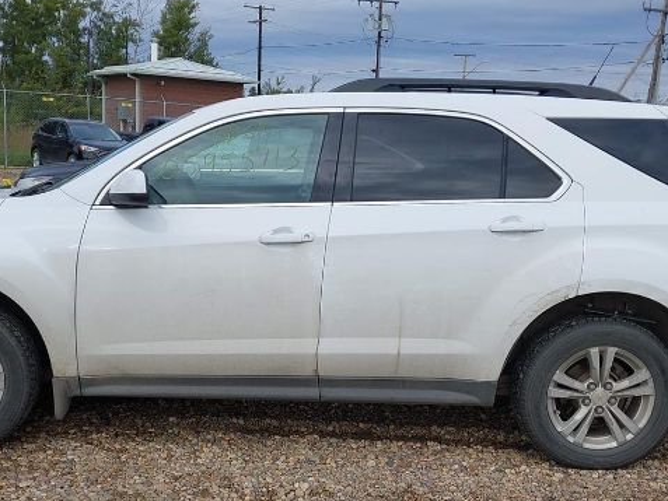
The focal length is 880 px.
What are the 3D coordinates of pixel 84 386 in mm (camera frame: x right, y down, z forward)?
(-1258, 687, 4347)

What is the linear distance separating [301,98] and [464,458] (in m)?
2.07

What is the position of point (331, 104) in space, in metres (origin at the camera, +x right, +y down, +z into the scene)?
(-0.02, -0.75, 4.65)

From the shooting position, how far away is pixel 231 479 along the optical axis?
4.15 meters

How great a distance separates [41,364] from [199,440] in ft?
3.02

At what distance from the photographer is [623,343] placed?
4439 mm

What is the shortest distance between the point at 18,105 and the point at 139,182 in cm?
2896

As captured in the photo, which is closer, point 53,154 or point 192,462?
point 192,462

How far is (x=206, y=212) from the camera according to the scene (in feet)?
14.4

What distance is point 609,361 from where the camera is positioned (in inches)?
176

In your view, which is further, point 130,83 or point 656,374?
point 130,83

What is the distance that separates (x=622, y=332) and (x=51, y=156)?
2243cm

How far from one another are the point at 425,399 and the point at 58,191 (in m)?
2.16

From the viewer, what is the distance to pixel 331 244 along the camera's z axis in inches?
171

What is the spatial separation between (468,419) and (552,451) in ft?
2.65

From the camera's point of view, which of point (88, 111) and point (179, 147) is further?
point (88, 111)

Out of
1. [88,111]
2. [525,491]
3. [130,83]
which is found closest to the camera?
[525,491]

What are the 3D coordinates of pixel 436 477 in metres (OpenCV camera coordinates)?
(0.51, 1.13, 4.34)

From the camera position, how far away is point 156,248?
4.29 meters

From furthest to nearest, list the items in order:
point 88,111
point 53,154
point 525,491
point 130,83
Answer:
point 130,83 → point 88,111 → point 53,154 → point 525,491

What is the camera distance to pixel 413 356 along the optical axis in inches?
174

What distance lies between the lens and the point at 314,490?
410 cm

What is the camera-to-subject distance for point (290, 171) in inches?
179
